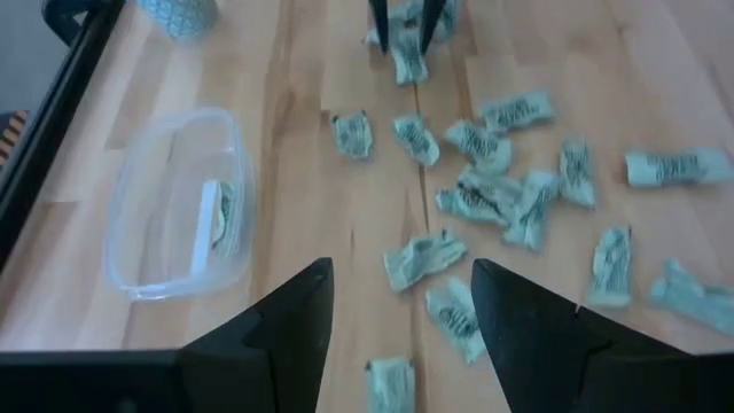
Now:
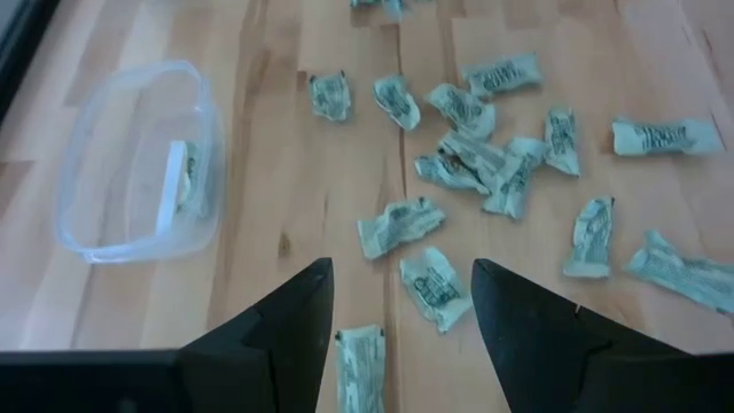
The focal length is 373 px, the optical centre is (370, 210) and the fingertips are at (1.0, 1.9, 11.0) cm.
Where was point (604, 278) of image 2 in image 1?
[627, 307]
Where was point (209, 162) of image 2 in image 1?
[241, 200]
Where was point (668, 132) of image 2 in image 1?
[680, 162]
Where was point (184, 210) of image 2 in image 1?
[218, 247]
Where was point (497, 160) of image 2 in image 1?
[514, 192]
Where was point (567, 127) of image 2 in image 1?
[581, 160]
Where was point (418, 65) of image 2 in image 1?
[434, 103]
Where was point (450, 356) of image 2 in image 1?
[476, 387]
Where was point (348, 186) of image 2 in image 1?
[372, 221]
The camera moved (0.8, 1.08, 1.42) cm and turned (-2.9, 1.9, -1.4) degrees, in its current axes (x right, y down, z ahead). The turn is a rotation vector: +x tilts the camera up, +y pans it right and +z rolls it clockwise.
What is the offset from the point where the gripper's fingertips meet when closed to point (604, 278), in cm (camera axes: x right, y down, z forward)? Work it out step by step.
In image 1: (627, 307)
Lens distortion: small, but the point shifts too little to triangulate reliably
Depth ~ 21.6 cm
Right of the camera ~ 13.8 cm
Down from the camera ~ 4.0 cm
Offset = (right, down, depth) - fingertips = (13.8, 4.0, 21.6) - (1.0, 1.9, 11.0) = (12.8, 2.1, 10.6) cm
Would the fingertips close on that exact spot? no
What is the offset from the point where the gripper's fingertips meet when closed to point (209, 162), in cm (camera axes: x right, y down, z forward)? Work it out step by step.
In image 1: (241, 200)
Lens distortion: small
With the camera's turn undone = (241, 200) rotated by (2.9, -1.9, 1.4) degrees = (227, 177)
Disparity in x = 227 - 209 = 18 px
Pixels from centre = 227 - 370 = -143 px
Depth = (focal length * move right - pixels from centre * move ahead) / disparity = (373 * 0.8 - (-143) * 1.42) / 18 = (298.4 - (-203.06)) / 18 = 501.46 / 18 = 27.9 cm
Right of the camera = (x - centre x) * depth / focal length = (209 - 370) * 27.9 / 373 = -12.0 cm
Down from the camera = (y - centre y) * depth / focal length = (162 - 210) * 27.9 / 373 = -3.6 cm
Offset = (right, down, depth) - fingertips = (-12.0, -3.6, 27.9) - (1.0, 1.9, 11.0) = (-13.0, -5.5, 16.9) cm
Would the fingertips close on that exact spot? no
